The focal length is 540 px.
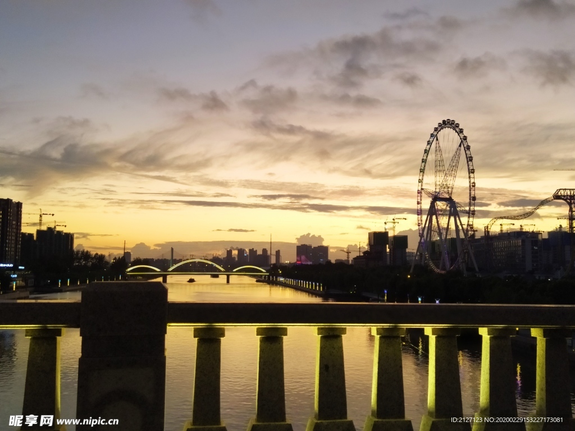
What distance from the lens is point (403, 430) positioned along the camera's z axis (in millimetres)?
6230

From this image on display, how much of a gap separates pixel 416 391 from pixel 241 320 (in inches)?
1080

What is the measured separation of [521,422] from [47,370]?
551 centimetres

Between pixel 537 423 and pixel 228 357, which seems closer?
pixel 537 423

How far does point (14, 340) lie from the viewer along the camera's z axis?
47.0 meters

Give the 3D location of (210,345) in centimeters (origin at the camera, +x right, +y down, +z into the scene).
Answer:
(-89, 151, 621)

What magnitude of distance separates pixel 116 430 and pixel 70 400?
71.9 feet

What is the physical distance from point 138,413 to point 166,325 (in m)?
0.94

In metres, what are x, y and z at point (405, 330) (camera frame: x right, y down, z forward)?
(1.48, 1.44, 6.76)

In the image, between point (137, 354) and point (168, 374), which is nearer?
point (137, 354)

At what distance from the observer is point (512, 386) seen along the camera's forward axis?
6.56m

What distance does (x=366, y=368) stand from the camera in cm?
3500

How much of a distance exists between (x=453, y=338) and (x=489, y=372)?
1.94ft

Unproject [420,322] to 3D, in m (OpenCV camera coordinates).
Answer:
(1.55, 1.26, 6.29)

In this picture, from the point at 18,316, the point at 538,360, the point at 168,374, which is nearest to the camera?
the point at 18,316

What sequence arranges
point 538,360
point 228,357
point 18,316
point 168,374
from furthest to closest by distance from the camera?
point 228,357 > point 168,374 > point 538,360 > point 18,316

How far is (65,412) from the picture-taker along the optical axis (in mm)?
23047

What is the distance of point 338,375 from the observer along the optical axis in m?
6.27

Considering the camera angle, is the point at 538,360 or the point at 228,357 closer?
the point at 538,360

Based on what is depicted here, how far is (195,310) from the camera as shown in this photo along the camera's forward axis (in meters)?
5.99

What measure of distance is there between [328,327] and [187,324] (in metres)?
1.62

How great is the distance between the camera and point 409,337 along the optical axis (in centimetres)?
5200

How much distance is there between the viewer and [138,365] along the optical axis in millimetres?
5738
